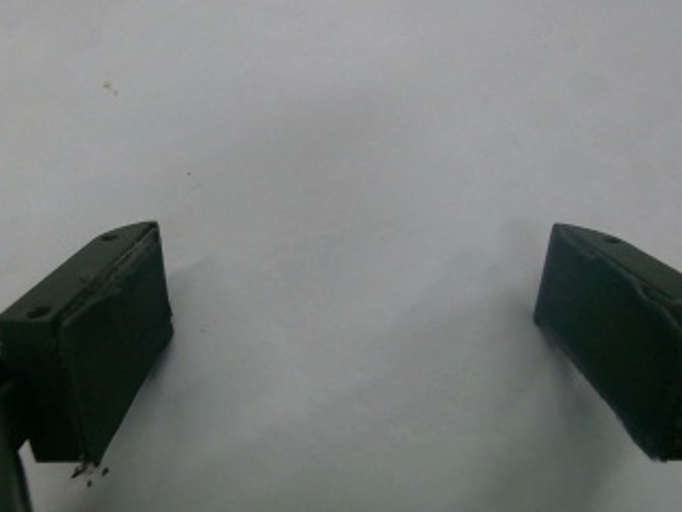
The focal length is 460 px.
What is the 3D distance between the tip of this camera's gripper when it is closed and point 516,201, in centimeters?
4.5

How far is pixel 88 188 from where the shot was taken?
111 mm

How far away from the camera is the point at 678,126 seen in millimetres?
136

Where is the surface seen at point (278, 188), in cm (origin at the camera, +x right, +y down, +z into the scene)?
(-1.6, -1.7, 11.6)

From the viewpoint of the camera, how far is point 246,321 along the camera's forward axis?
0.101m

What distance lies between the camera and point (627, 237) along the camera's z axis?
119 mm

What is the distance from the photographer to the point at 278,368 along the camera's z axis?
97mm

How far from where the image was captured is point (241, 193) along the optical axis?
115 millimetres

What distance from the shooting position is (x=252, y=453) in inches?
3.55

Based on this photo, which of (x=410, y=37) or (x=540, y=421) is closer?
(x=540, y=421)

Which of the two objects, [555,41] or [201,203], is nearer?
[201,203]

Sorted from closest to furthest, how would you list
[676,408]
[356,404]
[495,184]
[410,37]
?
[676,408] < [356,404] < [495,184] < [410,37]

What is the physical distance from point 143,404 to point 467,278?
0.250 feet

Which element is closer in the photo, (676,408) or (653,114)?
(676,408)

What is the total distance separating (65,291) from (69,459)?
2.4 centimetres

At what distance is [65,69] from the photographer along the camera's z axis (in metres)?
0.127

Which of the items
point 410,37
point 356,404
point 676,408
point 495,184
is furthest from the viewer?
point 410,37

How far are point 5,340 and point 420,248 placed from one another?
84 mm

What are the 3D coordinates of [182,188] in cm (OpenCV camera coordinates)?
(-4.0, -1.7, 11.4)

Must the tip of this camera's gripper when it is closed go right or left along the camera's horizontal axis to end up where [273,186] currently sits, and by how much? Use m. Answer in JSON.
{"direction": "left", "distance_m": 0.023}

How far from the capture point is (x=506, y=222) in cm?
11.7

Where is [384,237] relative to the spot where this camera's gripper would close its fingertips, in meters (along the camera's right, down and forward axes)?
(0.005, -0.011, 0.000)

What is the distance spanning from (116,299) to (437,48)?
0.118m

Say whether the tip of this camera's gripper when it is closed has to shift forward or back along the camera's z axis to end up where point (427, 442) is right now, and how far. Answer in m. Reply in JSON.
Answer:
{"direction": "back", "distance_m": 0.019}

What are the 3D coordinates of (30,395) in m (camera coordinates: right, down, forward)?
(-0.042, 0.019, 0.061)

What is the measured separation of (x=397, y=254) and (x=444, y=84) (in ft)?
0.190

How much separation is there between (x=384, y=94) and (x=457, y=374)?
0.079 meters
